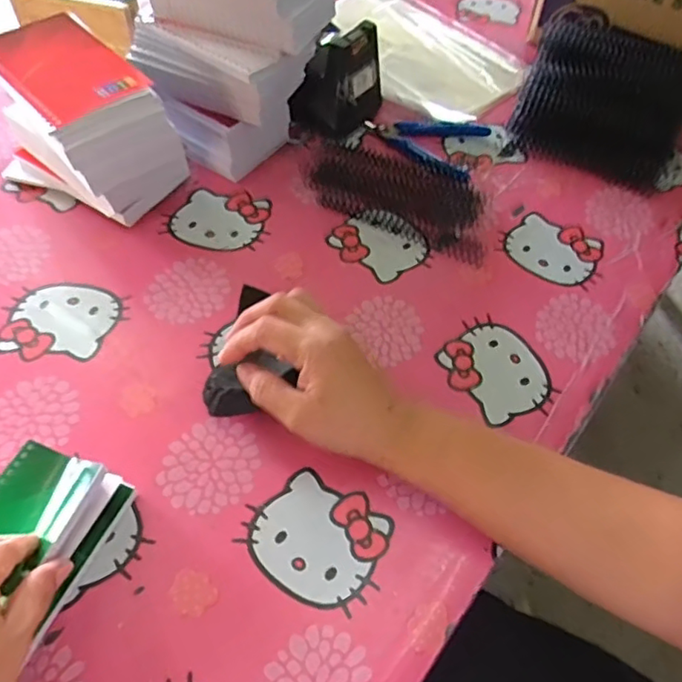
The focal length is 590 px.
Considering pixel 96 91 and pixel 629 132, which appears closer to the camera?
pixel 96 91

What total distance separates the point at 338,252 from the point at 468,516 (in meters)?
0.25

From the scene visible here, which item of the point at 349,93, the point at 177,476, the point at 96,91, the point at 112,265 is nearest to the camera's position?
the point at 177,476

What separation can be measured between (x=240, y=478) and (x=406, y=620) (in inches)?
5.37

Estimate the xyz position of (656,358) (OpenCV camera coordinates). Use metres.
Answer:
(0.782, 0.044, 1.446)

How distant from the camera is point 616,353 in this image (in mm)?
458

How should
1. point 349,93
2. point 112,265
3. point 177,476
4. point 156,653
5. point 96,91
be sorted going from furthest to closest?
point 349,93, point 112,265, point 96,91, point 177,476, point 156,653

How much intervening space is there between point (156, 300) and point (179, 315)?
0.02m

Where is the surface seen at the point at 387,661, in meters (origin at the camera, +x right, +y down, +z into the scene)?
(0.026, 0.181, 0.332)

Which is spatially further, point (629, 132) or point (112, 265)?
point (629, 132)

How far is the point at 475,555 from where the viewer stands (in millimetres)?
366

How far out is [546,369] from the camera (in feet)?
1.46

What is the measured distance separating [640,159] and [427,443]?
1.276ft

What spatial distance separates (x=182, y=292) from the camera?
0.48 meters

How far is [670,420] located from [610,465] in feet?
0.58

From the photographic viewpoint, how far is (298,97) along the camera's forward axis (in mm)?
566

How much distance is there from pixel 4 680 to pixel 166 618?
91mm

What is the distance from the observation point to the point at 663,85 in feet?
1.84

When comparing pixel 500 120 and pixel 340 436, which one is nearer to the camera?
pixel 340 436

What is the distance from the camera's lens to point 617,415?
1381 millimetres

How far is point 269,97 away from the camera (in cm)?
50.0

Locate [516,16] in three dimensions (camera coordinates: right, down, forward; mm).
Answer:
(222, -410, 743)

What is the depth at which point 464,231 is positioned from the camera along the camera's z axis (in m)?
0.52
